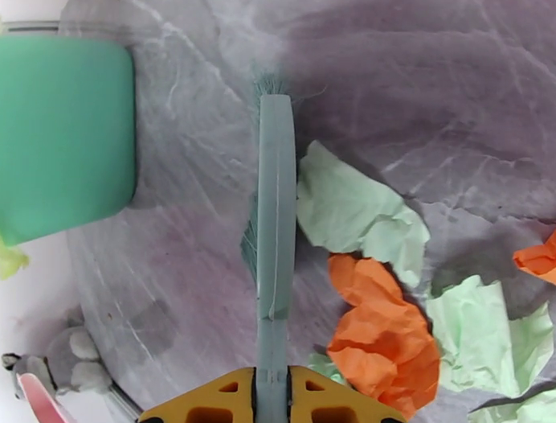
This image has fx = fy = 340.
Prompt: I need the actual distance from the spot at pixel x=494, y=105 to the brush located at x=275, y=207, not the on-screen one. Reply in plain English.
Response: My estimate is 4.2 inches.

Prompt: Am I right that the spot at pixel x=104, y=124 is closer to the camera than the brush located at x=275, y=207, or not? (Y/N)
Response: N

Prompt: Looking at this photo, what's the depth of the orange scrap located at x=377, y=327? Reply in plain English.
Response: 6.3 inches, roughly.

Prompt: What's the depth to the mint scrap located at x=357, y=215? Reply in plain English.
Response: 6.6 inches or so.

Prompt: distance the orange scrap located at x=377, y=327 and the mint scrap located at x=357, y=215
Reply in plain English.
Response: It comes to 2.3 inches.

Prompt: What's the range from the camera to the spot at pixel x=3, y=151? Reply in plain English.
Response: The depth is 7.0 inches.

